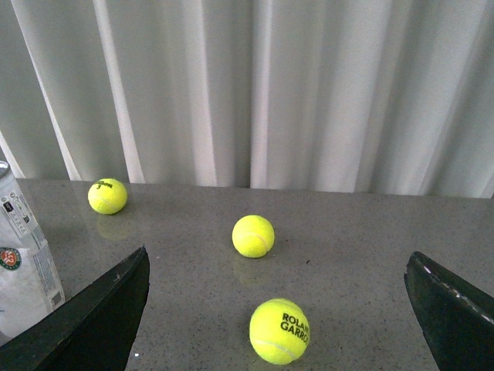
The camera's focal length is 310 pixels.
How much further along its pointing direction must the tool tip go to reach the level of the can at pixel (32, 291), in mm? 157 millimeters
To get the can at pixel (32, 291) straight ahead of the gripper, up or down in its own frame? down
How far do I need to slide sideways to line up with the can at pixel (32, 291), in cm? 24.6 centimeters left
